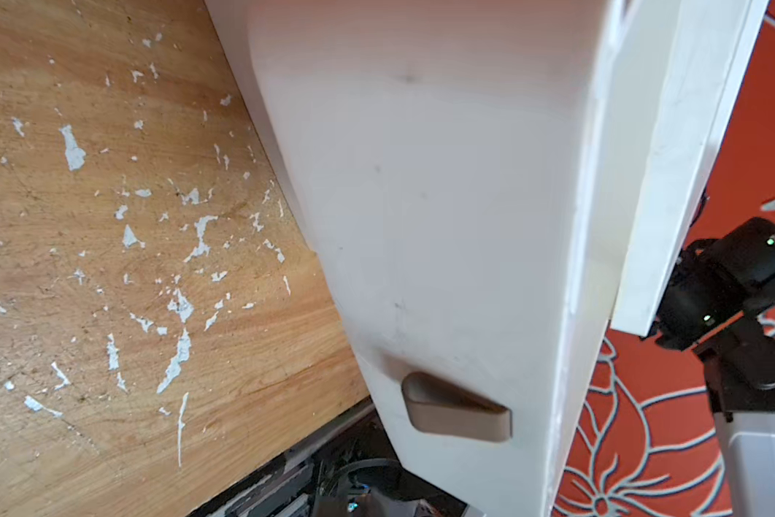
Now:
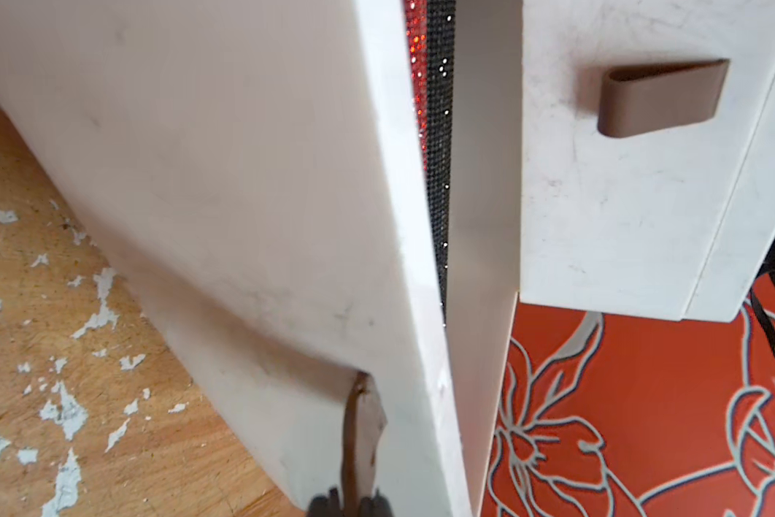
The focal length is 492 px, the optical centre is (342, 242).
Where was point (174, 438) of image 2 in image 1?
[246, 325]
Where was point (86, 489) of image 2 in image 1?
[194, 352]
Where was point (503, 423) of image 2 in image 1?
hidden
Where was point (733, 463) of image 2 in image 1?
hidden
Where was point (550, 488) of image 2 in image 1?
hidden
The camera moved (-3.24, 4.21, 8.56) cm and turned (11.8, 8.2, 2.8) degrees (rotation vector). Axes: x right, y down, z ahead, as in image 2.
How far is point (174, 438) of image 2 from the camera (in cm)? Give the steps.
Match in image 1: (246, 325)
Lens distortion: small, but non-square pixels can throw off triangulation
Estimated depth ≈ 24.5 cm
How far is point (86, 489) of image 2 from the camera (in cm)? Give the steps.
Match in image 1: (194, 352)
Lens distortion: small, but non-square pixels can throw off triangulation
Estimated depth ≈ 19.8 cm
